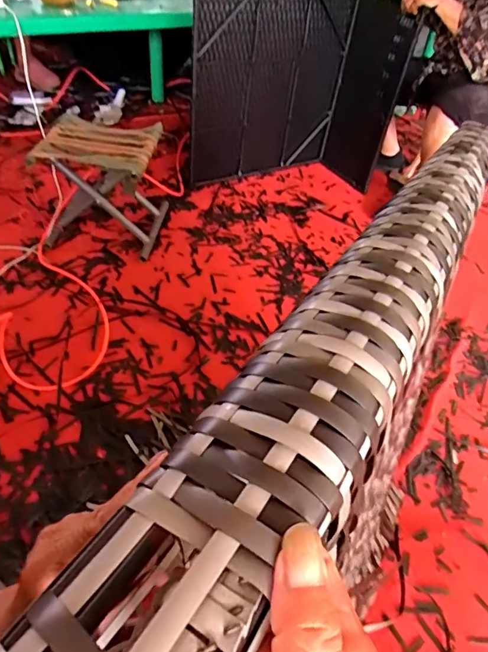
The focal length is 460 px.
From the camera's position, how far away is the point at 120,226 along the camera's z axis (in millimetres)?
1443

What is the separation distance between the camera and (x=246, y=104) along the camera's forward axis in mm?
1565

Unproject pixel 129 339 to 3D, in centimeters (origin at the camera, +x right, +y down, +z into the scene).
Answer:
(-28.4, 3.3, 114.5)

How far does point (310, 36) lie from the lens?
1512 millimetres

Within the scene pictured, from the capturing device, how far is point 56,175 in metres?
1.527

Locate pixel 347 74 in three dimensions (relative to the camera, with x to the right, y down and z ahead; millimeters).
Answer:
(376, -918, 1673)

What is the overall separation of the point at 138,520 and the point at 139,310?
106.3cm

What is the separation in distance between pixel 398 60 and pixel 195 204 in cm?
79.1

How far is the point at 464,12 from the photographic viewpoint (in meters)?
1.300

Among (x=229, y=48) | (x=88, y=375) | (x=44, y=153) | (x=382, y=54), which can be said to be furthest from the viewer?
(x=382, y=54)

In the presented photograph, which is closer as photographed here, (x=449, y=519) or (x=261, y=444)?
(x=261, y=444)

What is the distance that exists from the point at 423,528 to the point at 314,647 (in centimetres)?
85.6

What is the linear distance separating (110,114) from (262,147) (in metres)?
0.739

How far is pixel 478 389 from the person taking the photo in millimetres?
1125

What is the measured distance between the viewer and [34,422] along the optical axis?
940mm

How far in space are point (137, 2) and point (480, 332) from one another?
1471 mm

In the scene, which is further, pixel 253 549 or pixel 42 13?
pixel 42 13

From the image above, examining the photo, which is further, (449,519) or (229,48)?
(229,48)

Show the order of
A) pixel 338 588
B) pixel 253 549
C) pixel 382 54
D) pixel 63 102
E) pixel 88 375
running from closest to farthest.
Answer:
pixel 253 549 → pixel 338 588 → pixel 88 375 → pixel 382 54 → pixel 63 102

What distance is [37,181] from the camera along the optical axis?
154.4 centimetres

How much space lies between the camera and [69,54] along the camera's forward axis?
233.6 centimetres

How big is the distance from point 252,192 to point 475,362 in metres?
0.956

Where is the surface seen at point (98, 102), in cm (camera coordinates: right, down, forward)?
(-65.4, -100.3, 205.8)
